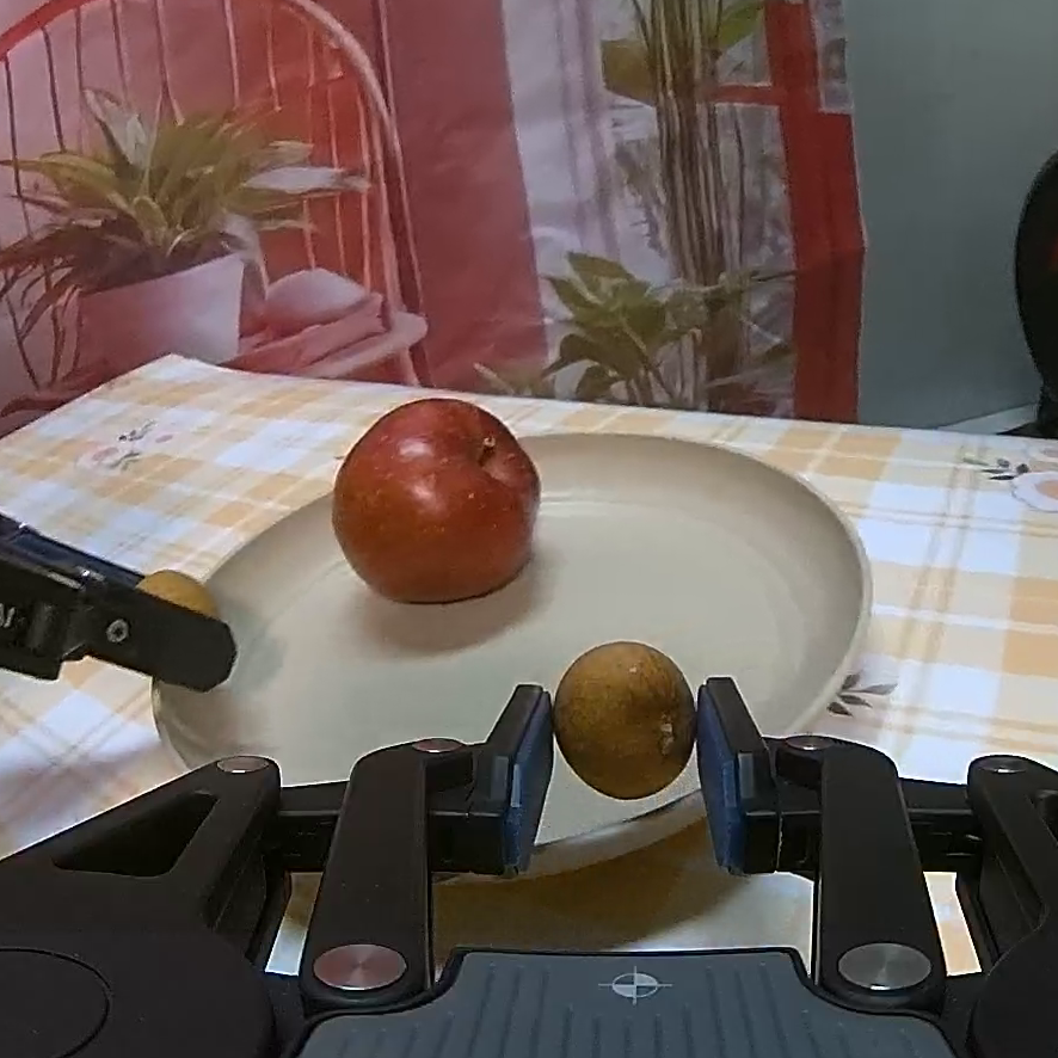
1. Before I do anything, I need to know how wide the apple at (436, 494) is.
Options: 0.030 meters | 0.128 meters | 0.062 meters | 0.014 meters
0.062 meters
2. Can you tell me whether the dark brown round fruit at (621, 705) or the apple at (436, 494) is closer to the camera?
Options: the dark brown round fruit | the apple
the dark brown round fruit
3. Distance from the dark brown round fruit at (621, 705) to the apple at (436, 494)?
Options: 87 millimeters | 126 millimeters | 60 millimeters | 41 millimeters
126 millimeters
